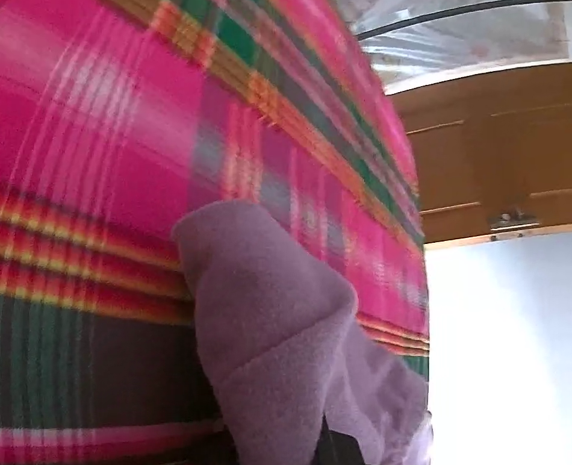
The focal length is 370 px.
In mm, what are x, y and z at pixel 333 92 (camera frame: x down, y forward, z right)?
(-147, 363, 49)

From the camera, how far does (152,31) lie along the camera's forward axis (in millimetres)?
158

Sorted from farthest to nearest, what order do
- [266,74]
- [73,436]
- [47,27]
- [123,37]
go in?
[266,74], [123,37], [47,27], [73,436]

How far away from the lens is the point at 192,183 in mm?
161

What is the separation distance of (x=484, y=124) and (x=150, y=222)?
1.681 meters

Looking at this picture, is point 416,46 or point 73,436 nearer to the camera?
point 73,436

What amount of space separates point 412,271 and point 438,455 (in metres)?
1.136

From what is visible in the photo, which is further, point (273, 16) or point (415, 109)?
point (415, 109)

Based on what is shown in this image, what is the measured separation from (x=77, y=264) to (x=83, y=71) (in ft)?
0.257

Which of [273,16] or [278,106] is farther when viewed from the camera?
[273,16]

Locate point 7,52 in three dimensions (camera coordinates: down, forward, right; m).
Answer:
(-0.071, 0.093, -0.096)

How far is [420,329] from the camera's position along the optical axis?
1.618 ft

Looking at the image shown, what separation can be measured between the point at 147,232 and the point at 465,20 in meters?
1.925

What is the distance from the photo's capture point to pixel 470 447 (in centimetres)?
112.4

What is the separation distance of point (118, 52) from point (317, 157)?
180 mm

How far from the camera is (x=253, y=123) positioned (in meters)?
0.220

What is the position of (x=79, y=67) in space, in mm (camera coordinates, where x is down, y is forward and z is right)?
(-69, 119, -78)

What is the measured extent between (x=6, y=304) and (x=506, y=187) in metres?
1.436

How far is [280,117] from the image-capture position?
25.1cm

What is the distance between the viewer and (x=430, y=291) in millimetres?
1485

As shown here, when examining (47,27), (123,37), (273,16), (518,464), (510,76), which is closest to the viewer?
(47,27)

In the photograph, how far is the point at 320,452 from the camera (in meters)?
0.088

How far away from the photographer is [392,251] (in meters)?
0.425
